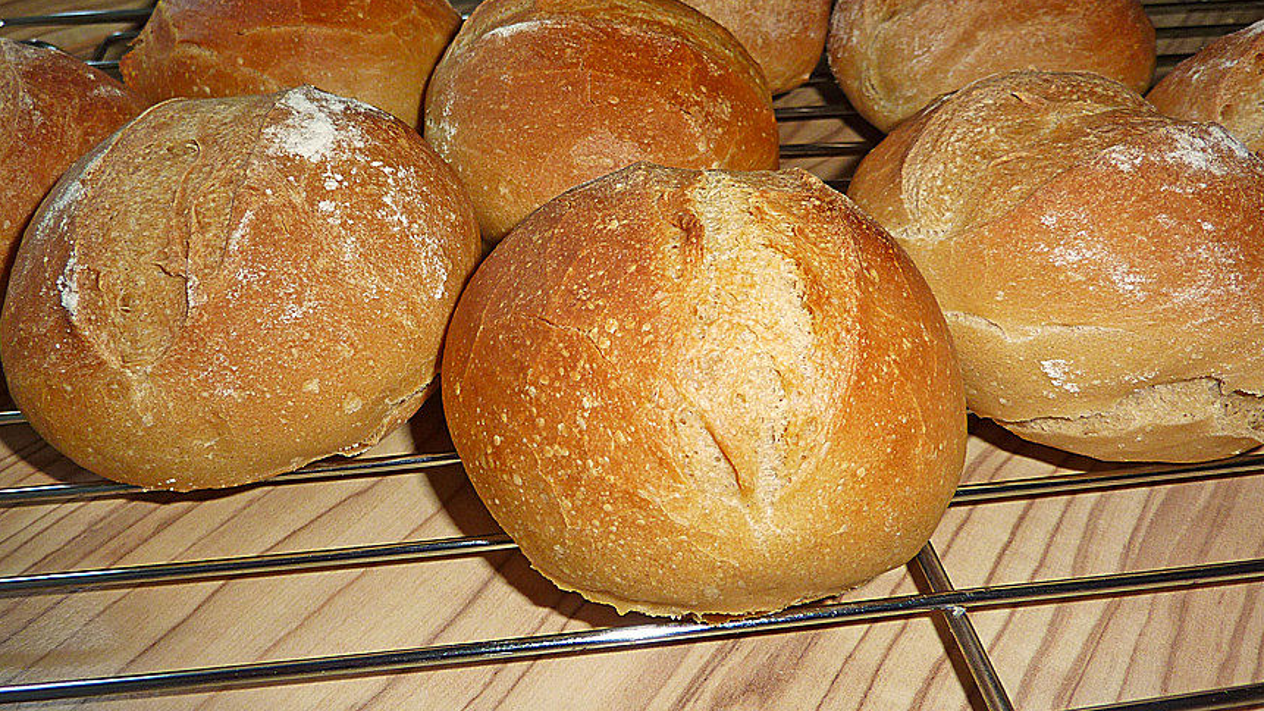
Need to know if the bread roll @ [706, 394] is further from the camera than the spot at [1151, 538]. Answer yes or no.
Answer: No
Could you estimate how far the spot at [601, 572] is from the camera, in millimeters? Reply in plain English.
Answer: The camera is 248 millimeters from the spot at [601, 572].
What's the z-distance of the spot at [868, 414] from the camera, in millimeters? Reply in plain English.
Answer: Its depth is about 244 millimeters.
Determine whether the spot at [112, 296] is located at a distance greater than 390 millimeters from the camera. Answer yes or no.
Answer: No
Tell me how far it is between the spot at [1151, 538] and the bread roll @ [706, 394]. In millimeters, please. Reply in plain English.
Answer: They're about 108 millimeters apart.
